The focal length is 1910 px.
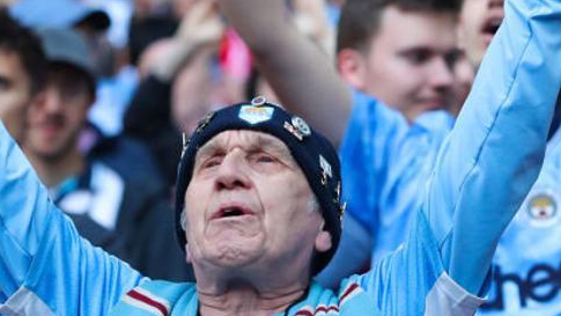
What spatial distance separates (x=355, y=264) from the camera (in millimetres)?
4981

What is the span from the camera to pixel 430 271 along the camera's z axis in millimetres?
3695

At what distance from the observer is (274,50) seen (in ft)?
15.7

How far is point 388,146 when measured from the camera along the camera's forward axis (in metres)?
4.90

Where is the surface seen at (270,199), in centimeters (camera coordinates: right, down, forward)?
(-2, 8, 376)

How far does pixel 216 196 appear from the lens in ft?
12.3

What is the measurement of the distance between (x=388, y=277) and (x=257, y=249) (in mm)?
275

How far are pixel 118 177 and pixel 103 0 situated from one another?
3.59m

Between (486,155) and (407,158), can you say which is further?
(407,158)

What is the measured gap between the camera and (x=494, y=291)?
4774 mm

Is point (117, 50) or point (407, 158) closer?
point (407, 158)

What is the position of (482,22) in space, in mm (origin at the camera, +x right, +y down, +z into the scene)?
(544, -363, 5144)

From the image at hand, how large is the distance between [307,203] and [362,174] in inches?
42.7

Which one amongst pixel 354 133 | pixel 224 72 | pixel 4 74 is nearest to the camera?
pixel 354 133

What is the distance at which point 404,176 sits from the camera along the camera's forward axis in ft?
16.0

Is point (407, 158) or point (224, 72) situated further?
point (224, 72)

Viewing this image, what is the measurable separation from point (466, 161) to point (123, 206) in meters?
3.22

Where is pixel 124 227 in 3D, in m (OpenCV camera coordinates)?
(-0.53, 0.24, 6.50)

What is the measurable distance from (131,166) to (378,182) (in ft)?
7.36

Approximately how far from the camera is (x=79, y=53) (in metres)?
6.89

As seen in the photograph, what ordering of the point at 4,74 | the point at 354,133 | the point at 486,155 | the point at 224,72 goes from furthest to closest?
1. the point at 224,72
2. the point at 4,74
3. the point at 354,133
4. the point at 486,155

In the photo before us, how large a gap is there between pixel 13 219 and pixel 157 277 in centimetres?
236

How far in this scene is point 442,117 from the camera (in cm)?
516
